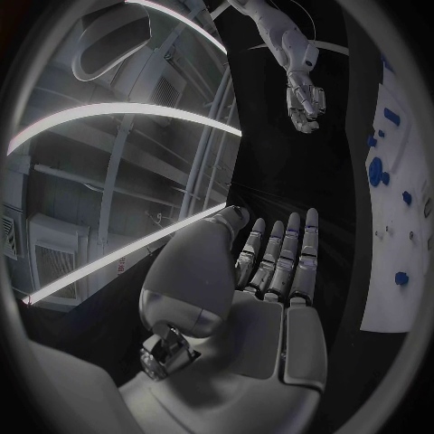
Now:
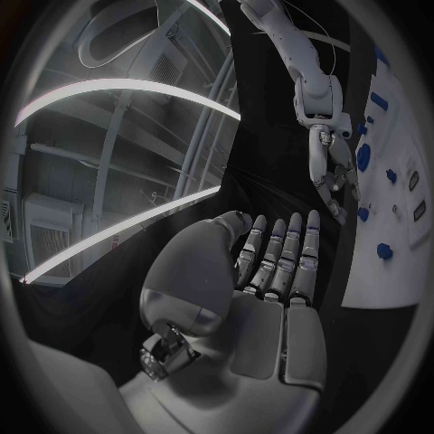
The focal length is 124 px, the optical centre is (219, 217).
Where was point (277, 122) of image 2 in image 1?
[277, 135]
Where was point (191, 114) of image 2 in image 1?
[192, 134]
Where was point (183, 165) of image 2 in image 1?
[187, 185]
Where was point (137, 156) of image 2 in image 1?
[142, 179]
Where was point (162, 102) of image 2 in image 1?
[163, 124]
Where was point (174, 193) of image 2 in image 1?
[180, 213]
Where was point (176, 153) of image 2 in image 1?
[180, 173]
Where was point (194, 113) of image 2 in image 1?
[196, 133]
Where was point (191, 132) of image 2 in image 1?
[193, 152]
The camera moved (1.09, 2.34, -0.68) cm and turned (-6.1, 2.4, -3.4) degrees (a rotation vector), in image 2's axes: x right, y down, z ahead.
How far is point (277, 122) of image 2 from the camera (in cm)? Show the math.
Match in image 1: (277, 135)
Lens distortion: too large to triangulate
Depth ≈ 108.6 cm
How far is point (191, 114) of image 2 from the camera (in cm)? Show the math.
Match in image 1: (192, 134)
Lens distortion: too large to triangulate
Depth ≈ 228.7 cm
